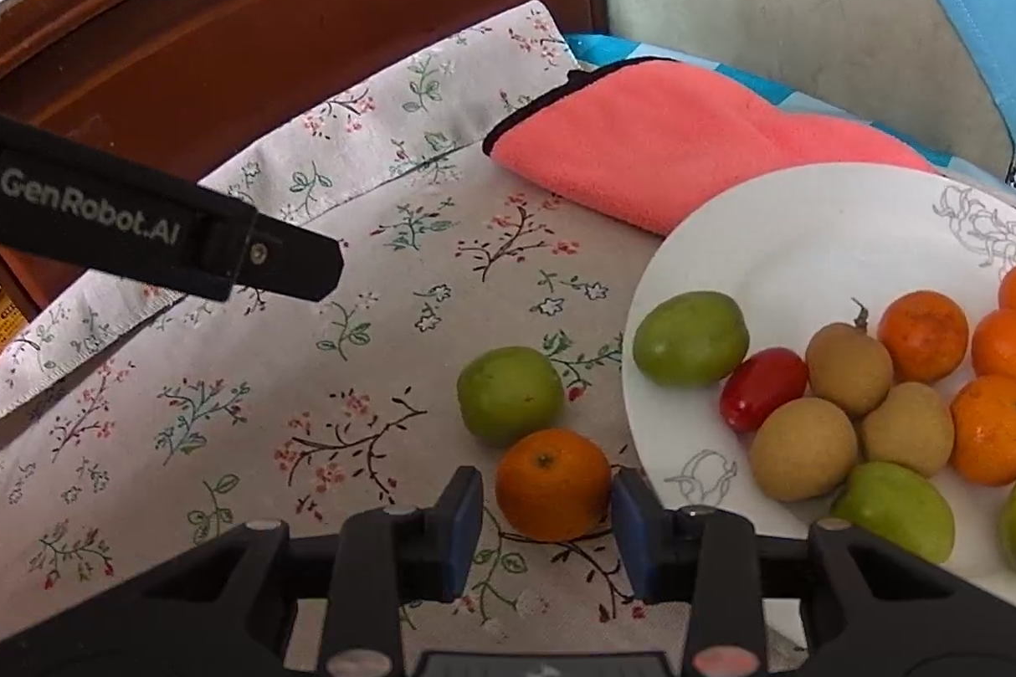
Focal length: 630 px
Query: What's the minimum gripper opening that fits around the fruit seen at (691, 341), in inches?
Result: 1.3 inches
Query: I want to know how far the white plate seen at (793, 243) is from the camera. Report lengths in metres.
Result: 0.223 metres
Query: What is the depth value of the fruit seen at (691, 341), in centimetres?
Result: 17.2 centimetres
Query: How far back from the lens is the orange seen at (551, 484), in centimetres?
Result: 13.7 centimetres
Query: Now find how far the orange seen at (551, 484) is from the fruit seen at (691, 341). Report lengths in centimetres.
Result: 6.2 centimetres
